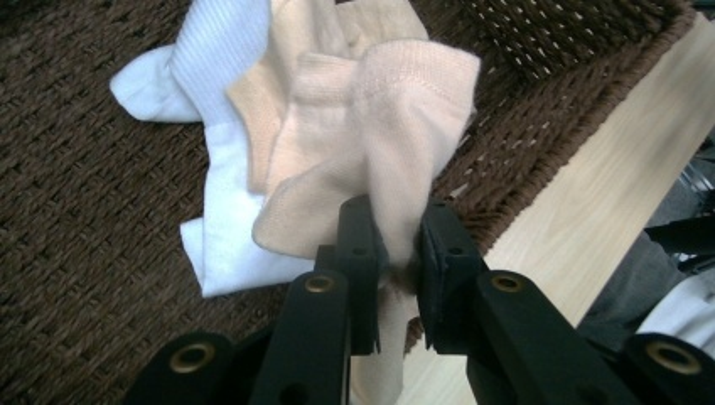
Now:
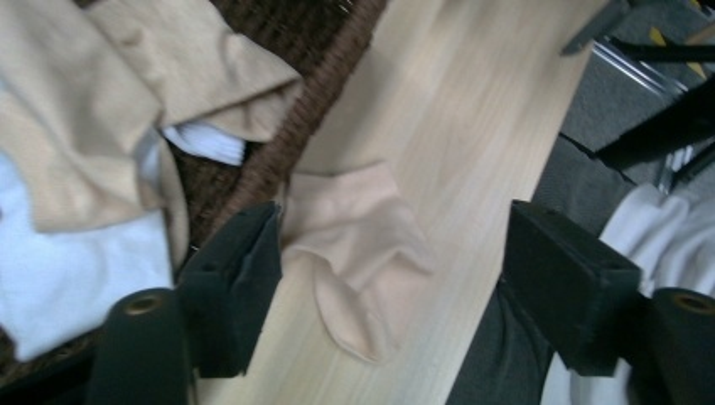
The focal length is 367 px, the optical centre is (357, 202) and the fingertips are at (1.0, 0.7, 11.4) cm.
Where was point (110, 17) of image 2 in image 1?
[343, 19]
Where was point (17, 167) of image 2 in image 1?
[247, 131]
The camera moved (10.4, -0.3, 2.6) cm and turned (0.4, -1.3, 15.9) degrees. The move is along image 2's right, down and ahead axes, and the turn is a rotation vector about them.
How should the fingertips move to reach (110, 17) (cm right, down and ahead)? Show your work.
Match in image 1: (343, 19)
Lens distortion: small
Corrected for the turn = (343, 19) rotated by (-0.4, 1.3, -15.9) degrees = (302, 32)
Shift in x = 302 − 110 = 192 px
Pixels from centre = 302 − 357 = -55 px
Depth = (focal length × move right − pixels from centre × move ahead) ÷ shift = (367 × 10.4 − (-55) × 2.6) ÷ 192 = (3816.8 − (-143)) ÷ 192 = 3959.8 ÷ 192 = 20.6 cm
Right of the camera ≈ -14.0 cm
Down from the camera ≈ -10.5 cm
Offset = (right, down, depth) − fingertips = (-14.0, -10.5, 20.6) − (1.0, 0.7, 11.4) = (-15.0, -11.2, 9.2) cm
Would the fingertips close on that exact spot? no
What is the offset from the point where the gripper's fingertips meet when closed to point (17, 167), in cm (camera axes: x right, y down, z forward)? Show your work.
Match in image 1: (247, 131)
Lens distortion: small
Corrected for the turn = (247, 131) rotated by (-0.4, 1.3, -15.9) degrees = (241, 166)
Shift in x = 241 − 17 = 224 px
Pixels from centre = 241 − 357 = -116 px
Depth = (focal length × move right − pixels from centre × move ahead) ÷ shift = (367 × 10.4 − (-116) × 2.6) ÷ 224 = (3816.8 − (-301.6)) ÷ 224 = 4118.4 ÷ 224 = 18.4 cm
Right of the camera ≈ -17.2 cm
Down from the camera ≈ -1.8 cm
Offset = (right, down, depth) − fingertips = (-17.2, -1.8, 18.4) − (1.0, 0.7, 11.4) = (-18.2, -2.5, 7.0) cm
Would the fingertips close on that exact spot? no
